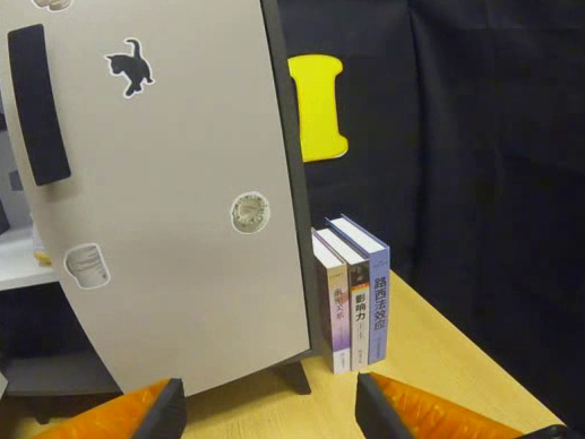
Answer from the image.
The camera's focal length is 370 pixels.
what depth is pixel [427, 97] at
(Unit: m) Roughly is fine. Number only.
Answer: 0.97
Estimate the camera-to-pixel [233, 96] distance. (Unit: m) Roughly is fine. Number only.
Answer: 0.33
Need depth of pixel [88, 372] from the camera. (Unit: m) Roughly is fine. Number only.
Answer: 0.42
